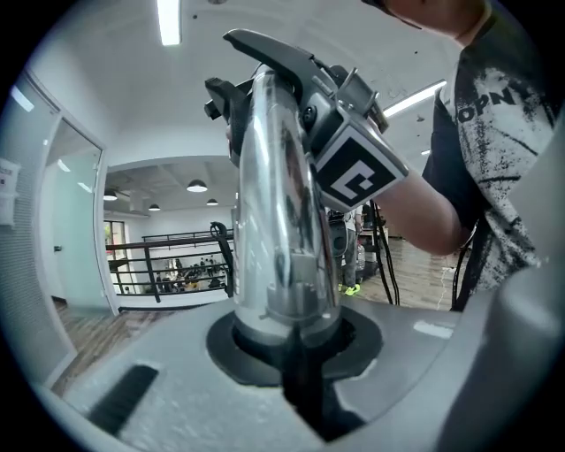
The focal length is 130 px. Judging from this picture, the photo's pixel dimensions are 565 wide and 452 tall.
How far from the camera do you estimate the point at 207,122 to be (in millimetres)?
1488

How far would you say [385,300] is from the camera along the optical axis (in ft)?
4.37

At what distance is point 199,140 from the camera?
147.2cm

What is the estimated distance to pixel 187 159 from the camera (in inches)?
58.55

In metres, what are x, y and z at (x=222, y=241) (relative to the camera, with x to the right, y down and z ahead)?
(-0.563, 0.143, 1.186)

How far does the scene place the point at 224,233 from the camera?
1.19 meters

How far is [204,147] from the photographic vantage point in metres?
1.50

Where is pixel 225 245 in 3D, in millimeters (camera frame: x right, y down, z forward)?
(-544, 186, 1202)

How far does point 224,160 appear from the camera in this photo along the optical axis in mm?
1689

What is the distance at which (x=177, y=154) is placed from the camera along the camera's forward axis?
1.37m

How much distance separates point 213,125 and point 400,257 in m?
4.74

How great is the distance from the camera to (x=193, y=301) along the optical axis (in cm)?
155.0

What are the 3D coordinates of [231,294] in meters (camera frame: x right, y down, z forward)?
(-0.505, 0.673, 1.192)
